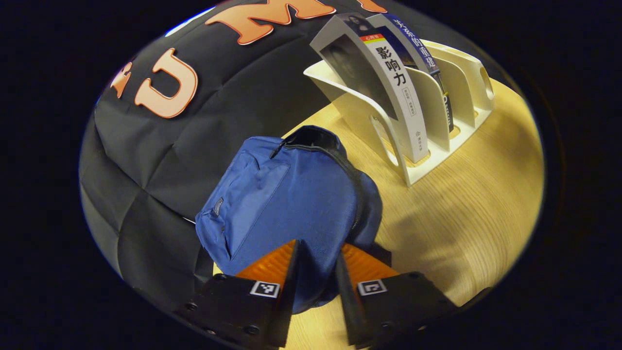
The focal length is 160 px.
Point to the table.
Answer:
[476, 204]

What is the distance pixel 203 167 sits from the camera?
0.58 m

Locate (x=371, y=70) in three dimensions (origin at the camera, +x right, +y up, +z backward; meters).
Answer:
(0.072, 0.143, -0.129)

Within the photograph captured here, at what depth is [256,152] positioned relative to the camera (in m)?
0.35

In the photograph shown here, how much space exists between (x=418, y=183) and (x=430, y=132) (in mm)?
102

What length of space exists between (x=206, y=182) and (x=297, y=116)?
532 millimetres

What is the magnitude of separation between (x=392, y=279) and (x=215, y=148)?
69.4cm

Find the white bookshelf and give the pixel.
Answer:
(350, 104)

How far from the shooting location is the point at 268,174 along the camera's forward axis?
0.886 feet

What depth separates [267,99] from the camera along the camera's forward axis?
48.1 centimetres

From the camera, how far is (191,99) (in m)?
0.37

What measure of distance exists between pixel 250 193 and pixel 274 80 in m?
0.44

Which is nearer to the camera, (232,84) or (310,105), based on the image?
(232,84)

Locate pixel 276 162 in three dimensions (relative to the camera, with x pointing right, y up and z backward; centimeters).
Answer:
(-6.1, 3.2, -28.3)

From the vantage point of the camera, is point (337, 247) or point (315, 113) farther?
point (315, 113)

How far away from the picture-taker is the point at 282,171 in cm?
25.3

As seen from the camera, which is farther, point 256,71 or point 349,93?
point 256,71

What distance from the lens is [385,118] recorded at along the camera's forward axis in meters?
0.13

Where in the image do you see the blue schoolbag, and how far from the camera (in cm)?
(282,204), 20.6 cm

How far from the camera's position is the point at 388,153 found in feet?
0.68
